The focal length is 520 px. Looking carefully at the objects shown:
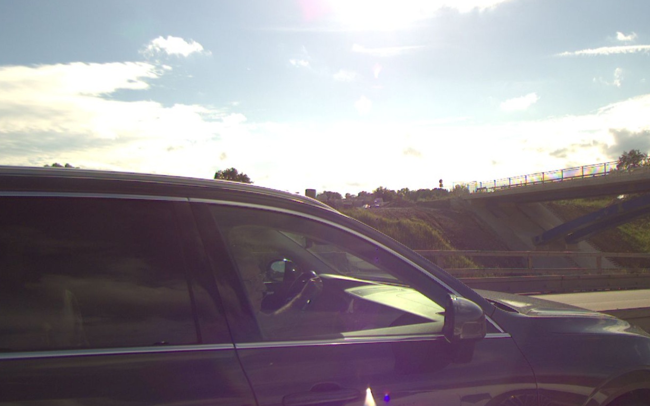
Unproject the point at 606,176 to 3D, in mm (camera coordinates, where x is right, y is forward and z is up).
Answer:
(25416, 44653, 2322)

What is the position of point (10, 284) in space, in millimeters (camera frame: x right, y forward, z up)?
(-1247, 2209, -319)

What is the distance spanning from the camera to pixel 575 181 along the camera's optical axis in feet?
157

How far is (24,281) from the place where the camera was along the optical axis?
6.95ft

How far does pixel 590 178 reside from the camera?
46.2 metres

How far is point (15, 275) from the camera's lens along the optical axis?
7.25 ft

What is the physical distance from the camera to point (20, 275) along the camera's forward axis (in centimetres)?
227

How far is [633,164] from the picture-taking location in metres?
45.1

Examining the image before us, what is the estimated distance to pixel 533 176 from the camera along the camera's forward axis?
2090 inches

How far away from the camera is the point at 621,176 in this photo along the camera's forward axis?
43.2m

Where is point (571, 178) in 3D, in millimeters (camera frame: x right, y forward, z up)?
(23920, 48194, 2276)

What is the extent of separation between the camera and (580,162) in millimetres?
47454
